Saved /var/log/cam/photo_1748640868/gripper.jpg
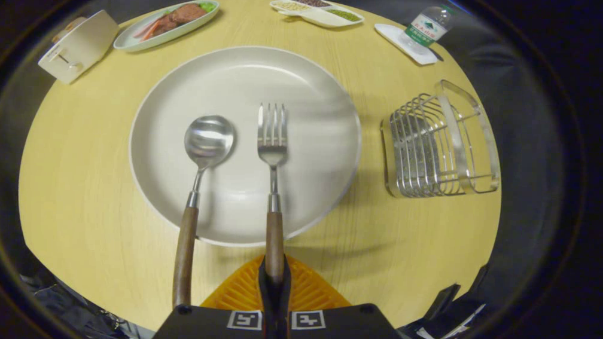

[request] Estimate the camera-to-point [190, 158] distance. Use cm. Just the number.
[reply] 14.2
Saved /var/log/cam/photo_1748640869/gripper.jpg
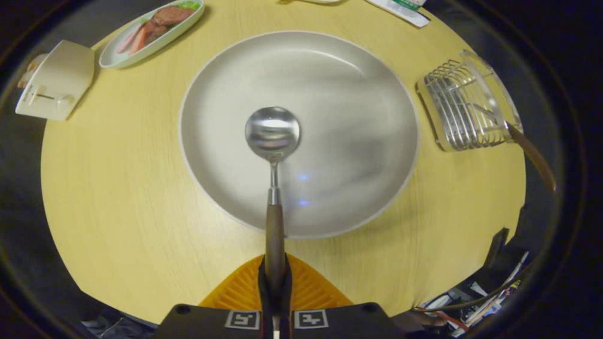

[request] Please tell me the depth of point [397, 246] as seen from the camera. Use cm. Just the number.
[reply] 16.5
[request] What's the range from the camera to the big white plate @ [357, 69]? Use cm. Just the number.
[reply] 17.0
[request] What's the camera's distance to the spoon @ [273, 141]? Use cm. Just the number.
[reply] 15.1
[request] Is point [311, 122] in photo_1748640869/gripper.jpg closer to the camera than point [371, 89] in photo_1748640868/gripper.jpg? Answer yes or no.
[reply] yes
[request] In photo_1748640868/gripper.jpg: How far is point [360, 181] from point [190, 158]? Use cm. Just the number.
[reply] 15.5
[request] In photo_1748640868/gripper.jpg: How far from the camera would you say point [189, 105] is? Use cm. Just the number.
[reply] 16.0
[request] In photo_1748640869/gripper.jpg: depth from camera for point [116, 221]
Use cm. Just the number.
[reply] 14.6
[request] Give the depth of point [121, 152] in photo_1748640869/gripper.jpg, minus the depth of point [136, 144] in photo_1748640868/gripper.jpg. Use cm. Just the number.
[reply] 3.0
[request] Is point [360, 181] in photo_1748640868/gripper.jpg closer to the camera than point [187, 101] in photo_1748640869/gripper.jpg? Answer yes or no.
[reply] no
